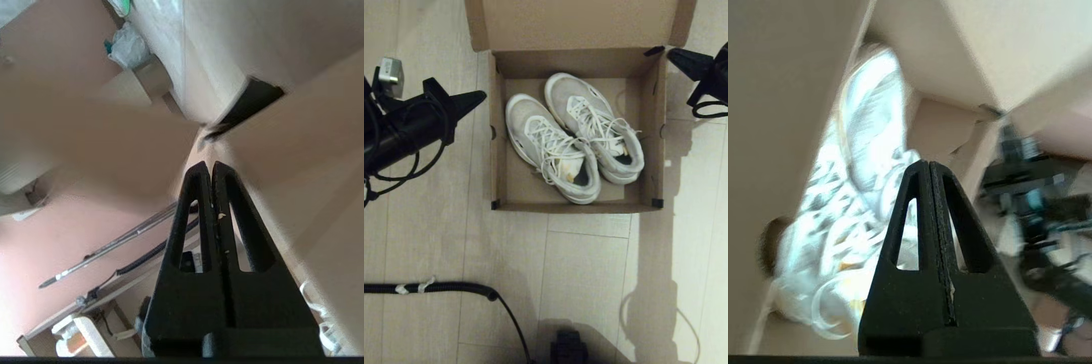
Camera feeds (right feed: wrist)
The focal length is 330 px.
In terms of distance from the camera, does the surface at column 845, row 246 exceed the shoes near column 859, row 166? no
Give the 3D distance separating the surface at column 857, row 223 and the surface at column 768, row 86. approximately 5.8 in
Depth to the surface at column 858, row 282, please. approximately 11.4 in
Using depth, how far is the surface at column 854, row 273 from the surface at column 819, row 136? approximately 6.3 in
